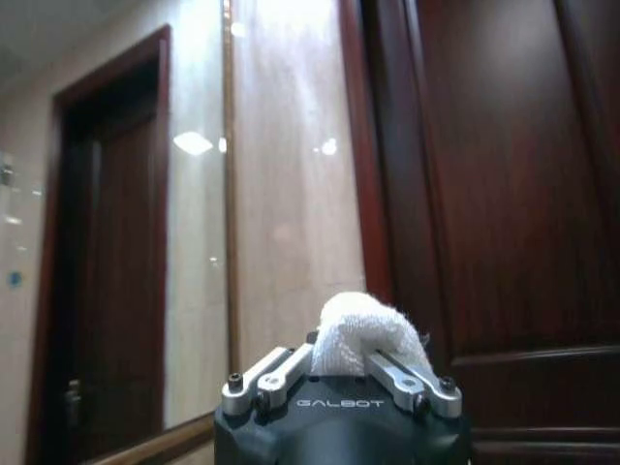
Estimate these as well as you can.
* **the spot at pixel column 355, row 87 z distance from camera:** 97.6 cm
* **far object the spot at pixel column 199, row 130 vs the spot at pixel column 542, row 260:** The spot at pixel column 199, row 130
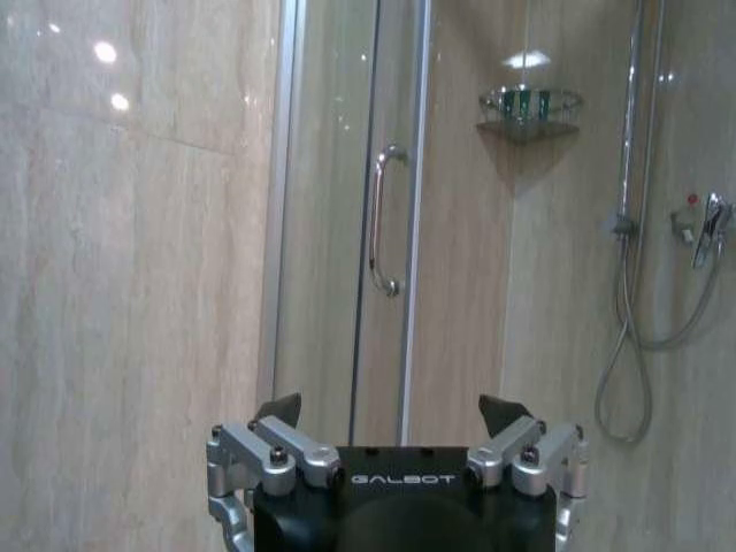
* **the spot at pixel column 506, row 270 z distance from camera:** 131.3 cm
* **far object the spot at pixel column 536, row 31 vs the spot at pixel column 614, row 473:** The spot at pixel column 536, row 31
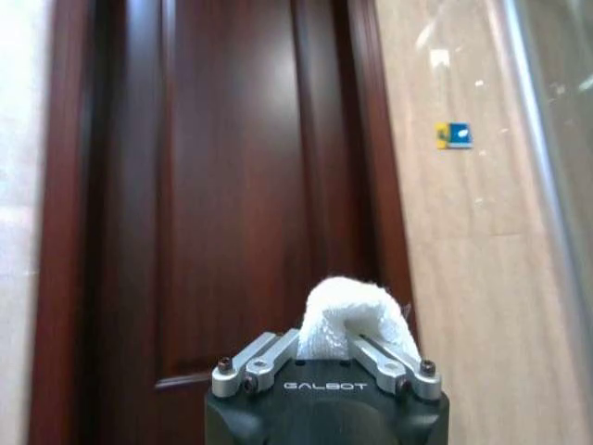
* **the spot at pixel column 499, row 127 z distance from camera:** 92.1 cm
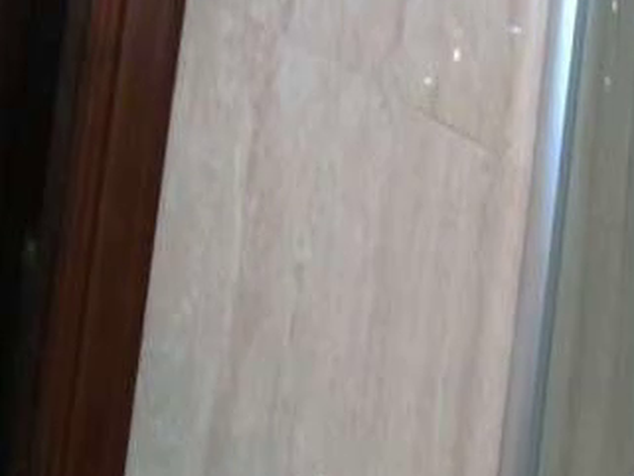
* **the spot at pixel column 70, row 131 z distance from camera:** 52.5 cm
